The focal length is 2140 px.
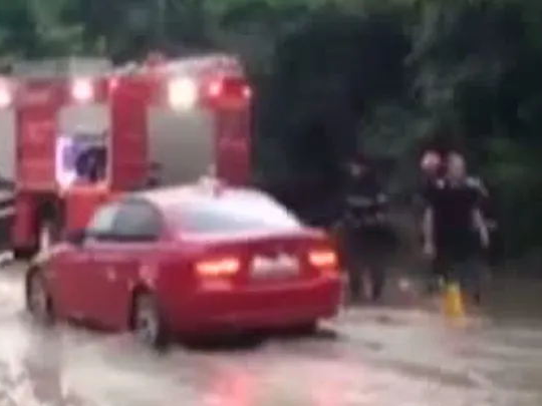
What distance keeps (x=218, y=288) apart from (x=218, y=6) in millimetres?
31408

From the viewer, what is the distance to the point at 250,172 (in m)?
30.2

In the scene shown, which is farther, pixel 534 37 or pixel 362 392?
pixel 534 37

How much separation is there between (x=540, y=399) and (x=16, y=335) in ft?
23.7

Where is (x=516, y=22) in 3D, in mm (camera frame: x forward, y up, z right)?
(29315, 2477, 3364)

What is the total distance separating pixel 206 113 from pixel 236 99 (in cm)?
61

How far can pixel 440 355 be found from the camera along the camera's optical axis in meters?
17.3

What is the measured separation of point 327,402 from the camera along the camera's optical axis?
47.7 ft

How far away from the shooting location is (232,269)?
58.9ft

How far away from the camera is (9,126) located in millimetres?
34195

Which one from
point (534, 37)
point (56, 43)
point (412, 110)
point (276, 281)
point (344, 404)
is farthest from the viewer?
point (56, 43)

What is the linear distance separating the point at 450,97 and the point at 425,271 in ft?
10.4

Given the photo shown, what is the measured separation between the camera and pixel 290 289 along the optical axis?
18.1 meters

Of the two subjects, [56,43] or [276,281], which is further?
[56,43]

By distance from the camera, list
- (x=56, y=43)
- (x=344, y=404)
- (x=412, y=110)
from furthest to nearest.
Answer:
1. (x=56, y=43)
2. (x=412, y=110)
3. (x=344, y=404)

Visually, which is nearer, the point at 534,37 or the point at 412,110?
the point at 534,37

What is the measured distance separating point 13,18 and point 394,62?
30.3 metres

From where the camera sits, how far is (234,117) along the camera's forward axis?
28.6 metres

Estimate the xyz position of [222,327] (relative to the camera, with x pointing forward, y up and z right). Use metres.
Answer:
(18.08, -1.05, -0.41)

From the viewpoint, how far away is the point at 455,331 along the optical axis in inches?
764

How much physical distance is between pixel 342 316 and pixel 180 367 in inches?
163

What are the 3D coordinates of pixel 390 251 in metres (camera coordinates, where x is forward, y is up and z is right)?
(24.45, -0.55, 1.37)

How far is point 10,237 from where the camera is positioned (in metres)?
34.5
